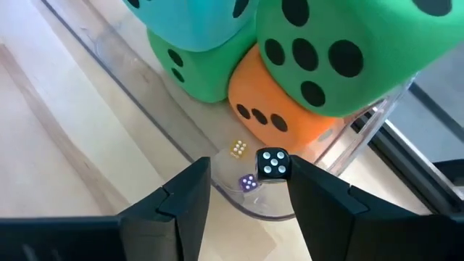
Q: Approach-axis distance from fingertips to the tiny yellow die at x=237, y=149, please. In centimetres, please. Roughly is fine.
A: 11 cm
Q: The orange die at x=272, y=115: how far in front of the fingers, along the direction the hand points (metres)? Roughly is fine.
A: 0.07 m
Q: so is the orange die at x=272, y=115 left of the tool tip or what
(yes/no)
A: no
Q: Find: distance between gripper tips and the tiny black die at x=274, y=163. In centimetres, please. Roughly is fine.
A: 1 cm
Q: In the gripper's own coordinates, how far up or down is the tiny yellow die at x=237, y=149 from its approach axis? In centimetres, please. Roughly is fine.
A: down 4 cm
